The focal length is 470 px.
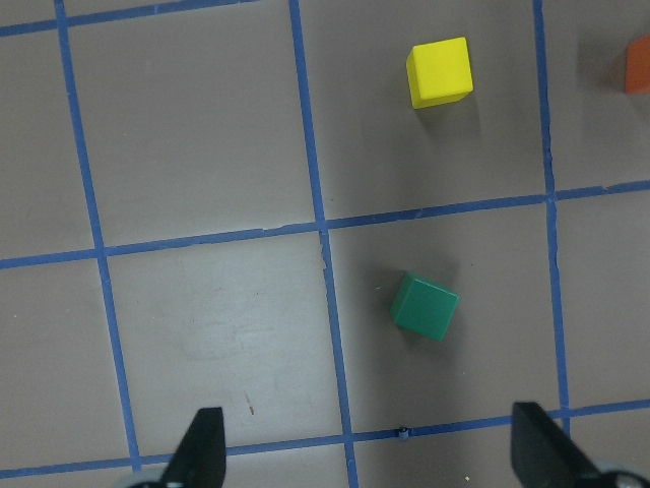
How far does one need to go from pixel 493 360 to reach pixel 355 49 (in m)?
0.356

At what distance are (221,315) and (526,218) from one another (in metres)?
0.338

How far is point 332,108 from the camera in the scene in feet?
1.581

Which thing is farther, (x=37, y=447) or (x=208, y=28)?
(x=37, y=447)

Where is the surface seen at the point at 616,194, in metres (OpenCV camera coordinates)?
(0.300, -0.053, 0.488)

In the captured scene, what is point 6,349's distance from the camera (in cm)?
51.3

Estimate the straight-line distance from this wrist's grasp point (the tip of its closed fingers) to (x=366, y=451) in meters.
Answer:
0.399

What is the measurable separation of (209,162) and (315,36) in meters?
0.167

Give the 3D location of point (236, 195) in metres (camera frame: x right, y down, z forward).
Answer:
(-0.096, -0.053, 0.493)

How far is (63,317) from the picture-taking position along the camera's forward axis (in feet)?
1.670

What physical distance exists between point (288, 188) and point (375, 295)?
14.5cm

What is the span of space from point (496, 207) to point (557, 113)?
11.3 centimetres

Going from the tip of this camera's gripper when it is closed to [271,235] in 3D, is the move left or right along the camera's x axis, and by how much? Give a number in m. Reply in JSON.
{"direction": "left", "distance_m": 0.071}

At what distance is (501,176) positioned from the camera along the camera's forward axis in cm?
48.7

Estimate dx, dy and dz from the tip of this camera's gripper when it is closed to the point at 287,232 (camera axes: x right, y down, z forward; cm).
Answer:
(-5.4, -7.2, 33.6)

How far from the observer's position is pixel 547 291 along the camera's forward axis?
499mm

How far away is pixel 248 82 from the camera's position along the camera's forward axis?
480 millimetres

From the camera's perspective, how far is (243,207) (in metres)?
0.494

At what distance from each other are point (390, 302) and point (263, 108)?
24.2 centimetres

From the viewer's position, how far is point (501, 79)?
0.477 m

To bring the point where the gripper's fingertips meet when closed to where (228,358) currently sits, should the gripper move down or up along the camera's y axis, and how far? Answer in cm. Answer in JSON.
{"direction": "down", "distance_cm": 6.5}

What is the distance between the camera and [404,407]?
0.515 m

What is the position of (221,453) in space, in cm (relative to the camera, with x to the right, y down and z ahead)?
(-3.2, 6.3, 14.2)

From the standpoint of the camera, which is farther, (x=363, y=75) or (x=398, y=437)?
(x=398, y=437)
